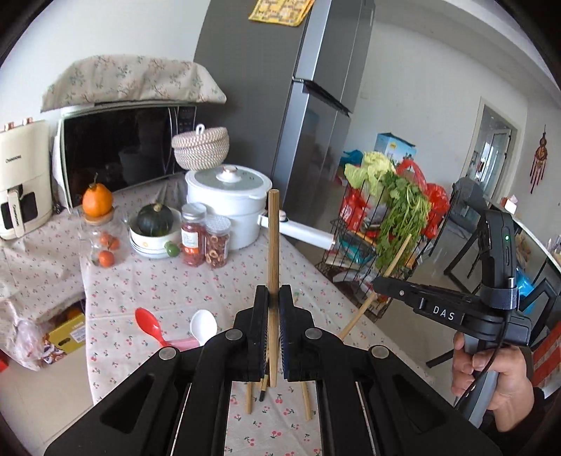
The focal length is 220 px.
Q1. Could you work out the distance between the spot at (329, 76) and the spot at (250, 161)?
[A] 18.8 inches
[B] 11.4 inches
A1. [A] 18.8 inches

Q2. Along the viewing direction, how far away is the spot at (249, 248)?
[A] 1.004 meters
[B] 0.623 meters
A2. [B] 0.623 meters

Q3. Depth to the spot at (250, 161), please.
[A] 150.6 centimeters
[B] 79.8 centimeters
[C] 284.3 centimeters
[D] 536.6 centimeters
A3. [B] 79.8 centimeters

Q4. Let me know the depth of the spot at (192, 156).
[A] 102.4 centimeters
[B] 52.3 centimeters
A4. [B] 52.3 centimeters

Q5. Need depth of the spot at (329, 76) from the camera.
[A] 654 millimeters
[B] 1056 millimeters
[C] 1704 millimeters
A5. [A] 654 millimeters

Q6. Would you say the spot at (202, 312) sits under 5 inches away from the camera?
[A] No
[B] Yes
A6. [A] No

